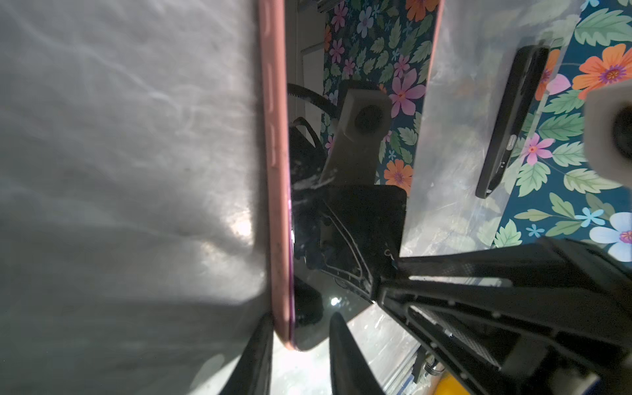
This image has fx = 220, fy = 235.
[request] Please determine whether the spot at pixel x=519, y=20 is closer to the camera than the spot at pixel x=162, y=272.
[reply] No.
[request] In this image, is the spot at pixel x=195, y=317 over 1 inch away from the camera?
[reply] Yes.
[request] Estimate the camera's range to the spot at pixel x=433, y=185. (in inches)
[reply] About 6.8 inches.
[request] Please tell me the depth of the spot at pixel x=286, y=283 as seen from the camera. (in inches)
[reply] About 3.2 inches.
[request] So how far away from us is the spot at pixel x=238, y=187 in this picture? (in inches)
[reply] About 2.7 inches.
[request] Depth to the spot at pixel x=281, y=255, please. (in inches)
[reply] About 3.1 inches.
